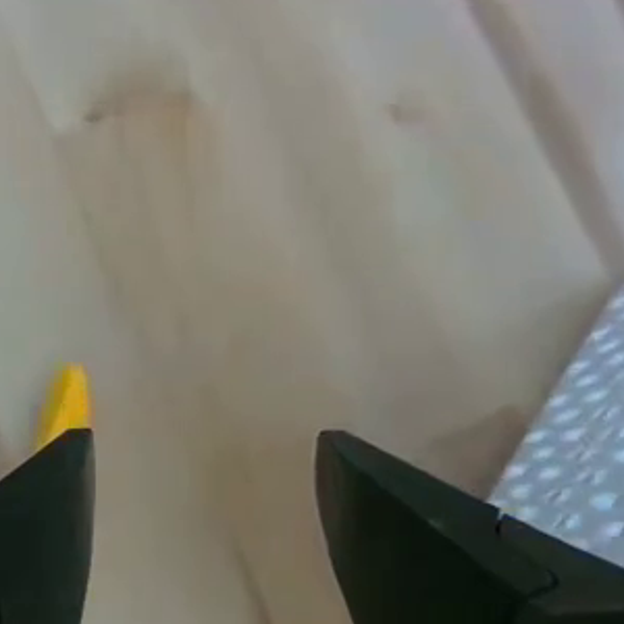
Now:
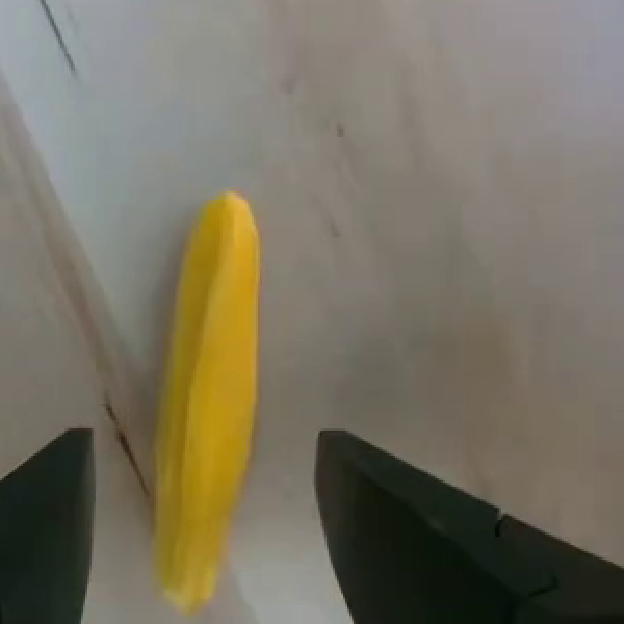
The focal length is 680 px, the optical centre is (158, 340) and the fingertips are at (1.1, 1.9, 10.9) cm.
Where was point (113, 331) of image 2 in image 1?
[0, 444]
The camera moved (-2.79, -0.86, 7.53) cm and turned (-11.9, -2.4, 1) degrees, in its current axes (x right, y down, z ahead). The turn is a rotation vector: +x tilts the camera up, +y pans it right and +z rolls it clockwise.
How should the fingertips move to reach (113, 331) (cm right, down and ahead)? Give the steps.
In image 1: (0, 444)
Lens distortion: small
With the camera's turn undone = (0, 444) rotated by (11.9, 2.4, -1) degrees = (32, 304)
Shift in x = 32 - 113 = -81 px
Pixels from centre = 32 - 158 = -126 px
Depth = (focal length * move right - pixels from centre * move ahead) / shift = (680 * (-2.79) - (-126) * 7.53) / (-81) = (-1897.2 - (-948.78)) / (-81) = -948.42 / (-81) = 11.7 cm
Right of the camera = (x - centre x) * depth / focal length = (113 - 158) * 11.7 / 680 = -0.8 cm
Down from the camera = (y - centre y) * depth / focal length = (331 - 340) * 11.7 / 680 = -0.2 cm
From the fingertips = (right, down, depth) - fingertips = (-0.8, -0.2, 11.7) - (1.1, 1.9, 10.9) = (-1.9, -2.1, 0.8) cm
Between the fingers? maybe
